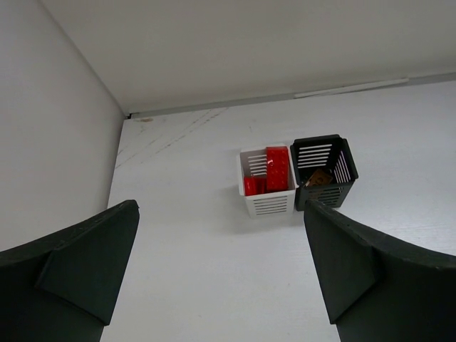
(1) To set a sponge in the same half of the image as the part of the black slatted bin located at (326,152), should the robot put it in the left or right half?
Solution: right
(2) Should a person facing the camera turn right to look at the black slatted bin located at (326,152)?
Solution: no
